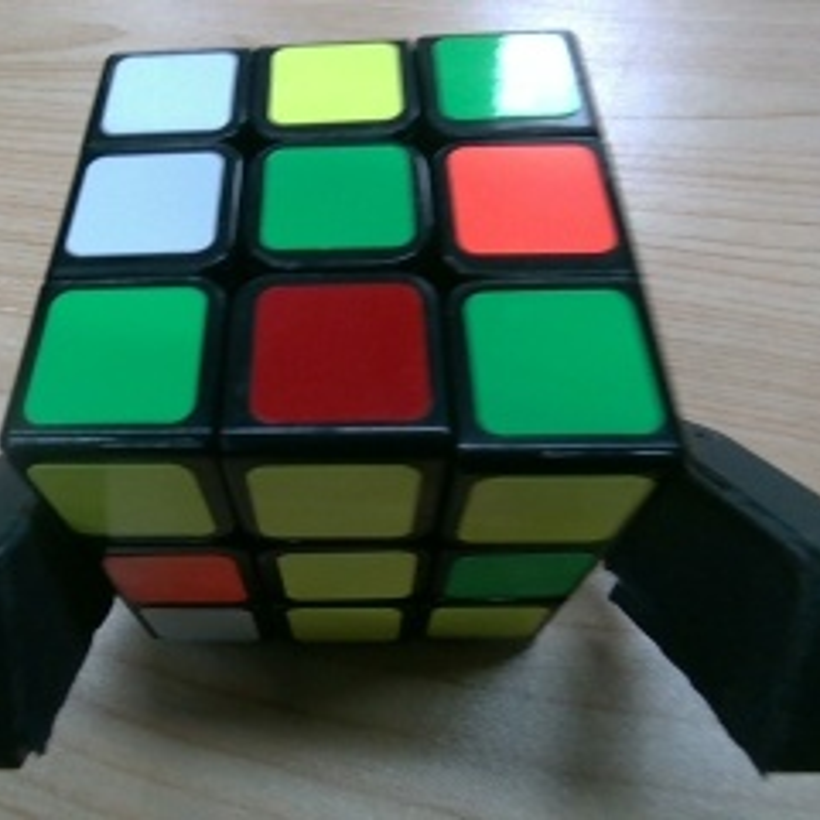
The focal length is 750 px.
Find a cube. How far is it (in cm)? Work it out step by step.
Location: (343, 309)
Endpoints: (25, 358), (649, 330)
Apparent span = √((649 − 25)² + (358 − 330)²) = 625 px
Physical span ≈ 4.9 cm
Distance from the camera = focal length × physical span / apparent span = 750 × 4.9 / 625 = 5.9 cm
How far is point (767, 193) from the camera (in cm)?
15.0
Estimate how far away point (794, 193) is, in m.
0.150
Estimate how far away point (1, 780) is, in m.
0.099
